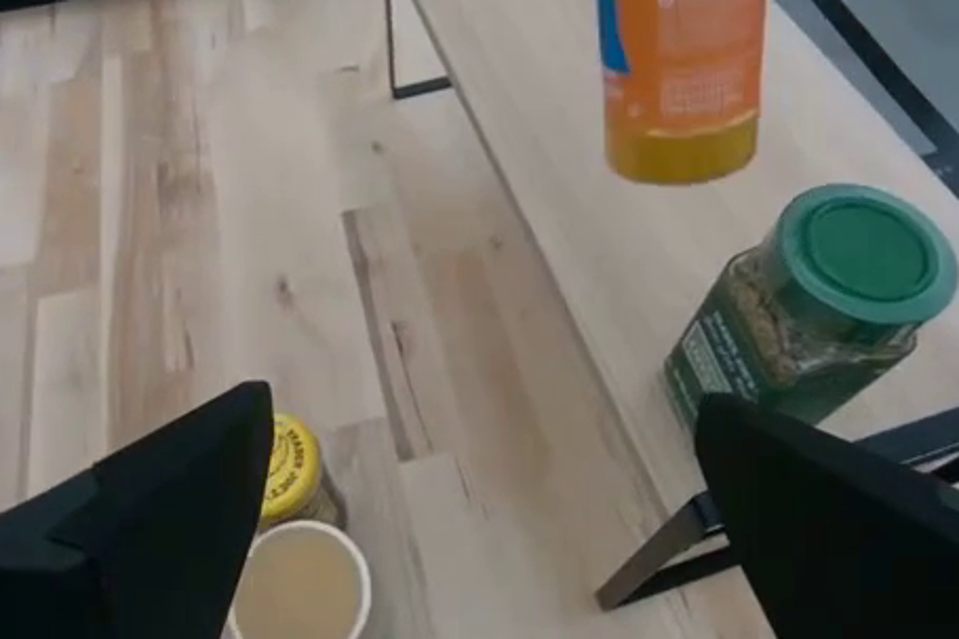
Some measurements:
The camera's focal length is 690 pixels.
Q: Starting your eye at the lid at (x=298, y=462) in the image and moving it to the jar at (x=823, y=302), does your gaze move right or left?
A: right
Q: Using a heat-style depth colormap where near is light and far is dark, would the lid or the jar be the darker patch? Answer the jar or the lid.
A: the lid
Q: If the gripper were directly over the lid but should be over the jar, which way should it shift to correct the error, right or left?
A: right
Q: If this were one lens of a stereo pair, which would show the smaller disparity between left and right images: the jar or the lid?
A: the lid
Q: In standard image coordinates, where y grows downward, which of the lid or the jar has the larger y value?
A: the lid
